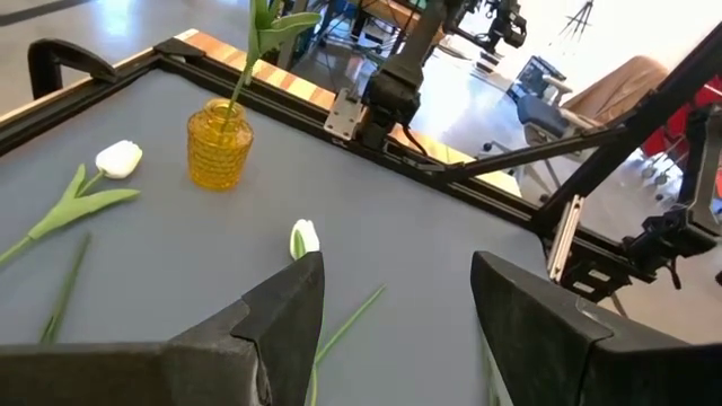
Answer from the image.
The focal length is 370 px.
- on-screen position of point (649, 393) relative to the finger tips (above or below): Below
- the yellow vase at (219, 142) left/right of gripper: Left
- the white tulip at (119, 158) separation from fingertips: 0.402 m
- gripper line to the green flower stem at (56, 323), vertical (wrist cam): Down 0.130 m
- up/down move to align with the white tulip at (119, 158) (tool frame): Down 0.029 m
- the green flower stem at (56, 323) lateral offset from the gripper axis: Left 0.255 m
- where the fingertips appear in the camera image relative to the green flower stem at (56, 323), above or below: Above
